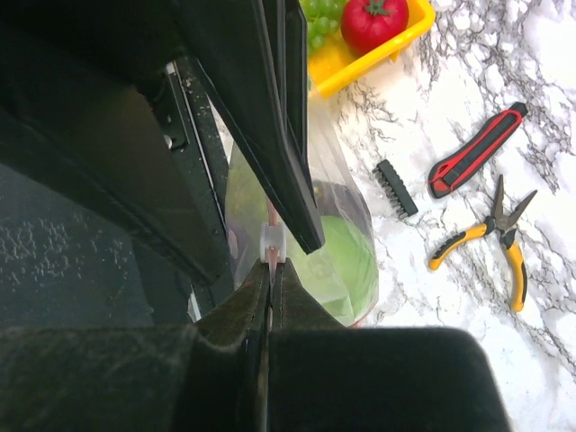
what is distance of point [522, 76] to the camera Somewhere near 45.4 centimetres.
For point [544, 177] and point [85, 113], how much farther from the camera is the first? Depth difference is 34.8 centimetres.
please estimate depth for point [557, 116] I'd estimate 44.4 centimetres.
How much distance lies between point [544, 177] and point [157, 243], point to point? About 49.2 centimetres apart.
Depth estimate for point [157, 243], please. Roughly 10.1 centimetres from the viewpoint.
